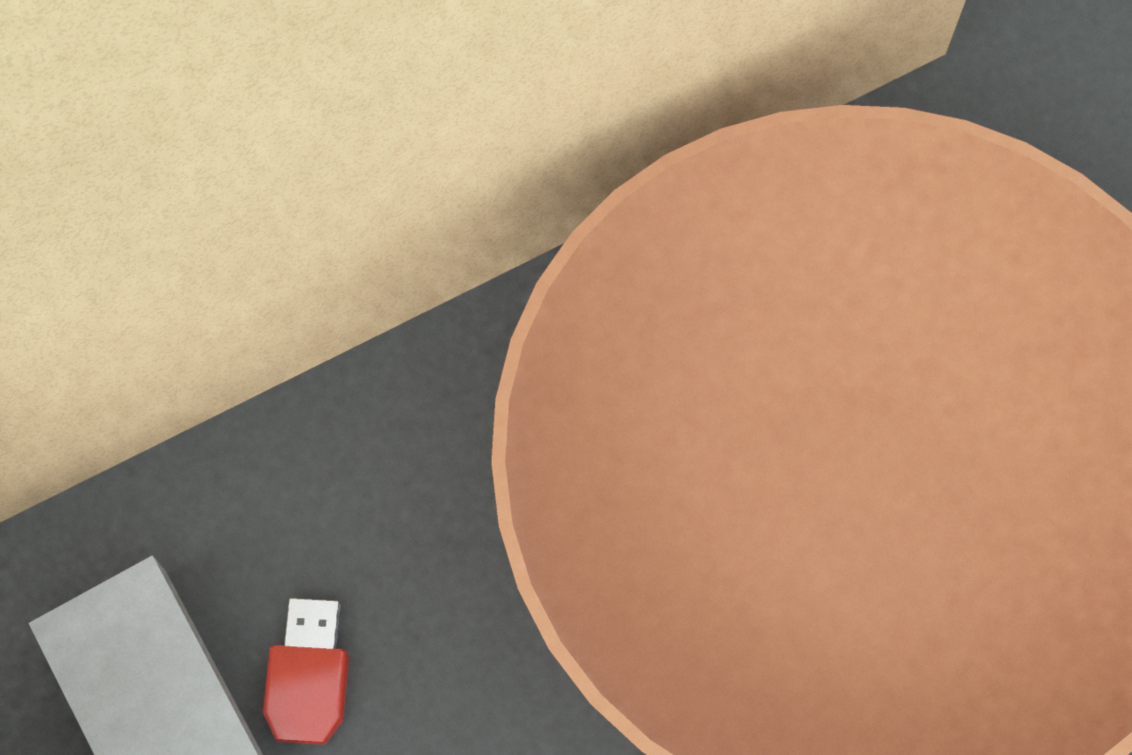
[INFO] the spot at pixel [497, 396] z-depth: 44.4 cm
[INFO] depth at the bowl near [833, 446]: 49.8 cm
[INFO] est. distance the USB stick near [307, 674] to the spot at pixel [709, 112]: 16.8 cm
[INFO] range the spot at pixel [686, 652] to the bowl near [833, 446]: 6.6 cm
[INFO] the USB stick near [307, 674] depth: 47.6 cm
